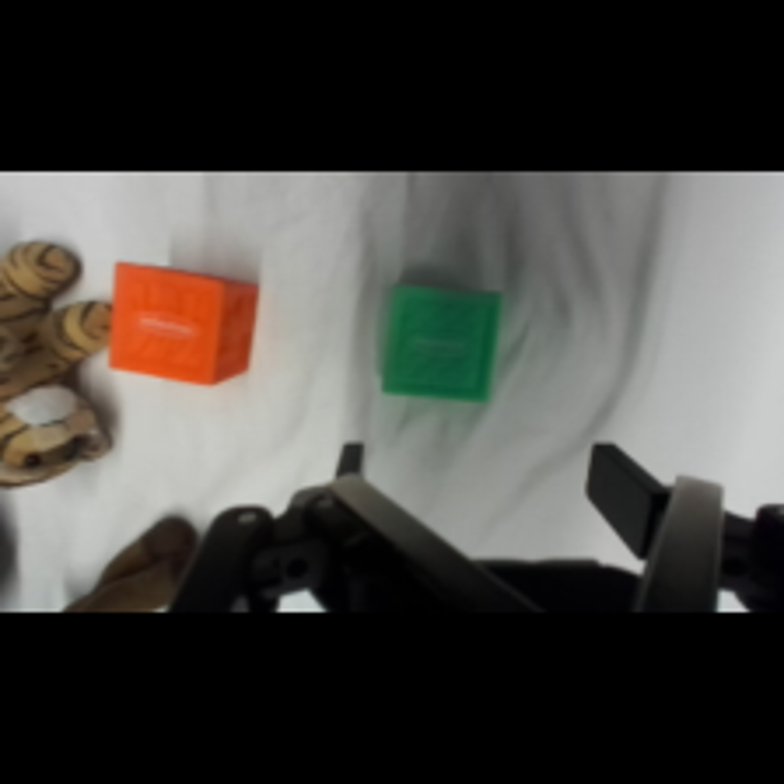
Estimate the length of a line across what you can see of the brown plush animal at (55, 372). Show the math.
Actual span ~ 12.8 cm
Endpoints: (55, 474), (56, 250)
Apparent span = sqrt((56 - 55)**2 + (474 - 250)**2) = 224 px
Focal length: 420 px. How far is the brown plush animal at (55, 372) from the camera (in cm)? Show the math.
Depth = focal length * actual span / apparent span = 420 * 12.8 / 224 = 24.0 cm
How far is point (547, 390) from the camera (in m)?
0.260
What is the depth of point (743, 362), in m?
0.254
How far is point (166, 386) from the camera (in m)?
0.268
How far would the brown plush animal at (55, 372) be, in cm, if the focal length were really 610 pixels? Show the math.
Depth = focal length * actual span / apparent span = 610 * 12.8 / 224 = 34.9 cm
